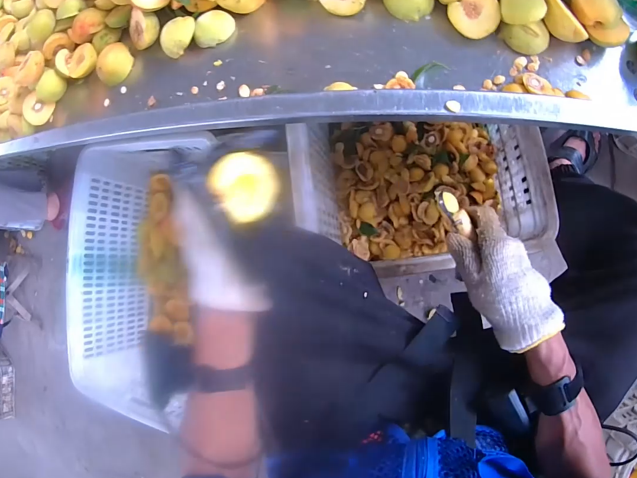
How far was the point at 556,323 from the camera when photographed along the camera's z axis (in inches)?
11.07

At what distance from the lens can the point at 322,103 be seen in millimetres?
314

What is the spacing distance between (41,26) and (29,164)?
32.50 inches

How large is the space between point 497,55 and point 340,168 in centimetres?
41.1

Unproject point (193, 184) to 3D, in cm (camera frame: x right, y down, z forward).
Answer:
(-8.6, -3.7, 23.7)

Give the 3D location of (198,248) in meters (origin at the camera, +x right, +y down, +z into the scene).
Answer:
(-0.087, 0.008, 0.252)

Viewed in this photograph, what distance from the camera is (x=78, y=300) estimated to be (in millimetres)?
623

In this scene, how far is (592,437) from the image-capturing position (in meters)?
0.244

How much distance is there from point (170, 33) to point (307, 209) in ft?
1.007

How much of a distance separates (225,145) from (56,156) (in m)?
1.161

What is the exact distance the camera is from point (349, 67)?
366mm

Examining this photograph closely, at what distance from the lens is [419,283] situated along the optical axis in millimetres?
714

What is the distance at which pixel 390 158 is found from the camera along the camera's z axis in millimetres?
683

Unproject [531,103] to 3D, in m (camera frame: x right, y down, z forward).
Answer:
(0.198, -0.121, 0.277)

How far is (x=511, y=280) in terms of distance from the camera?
0.975ft

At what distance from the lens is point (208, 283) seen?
10.23 inches

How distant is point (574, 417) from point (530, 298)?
0.135 metres
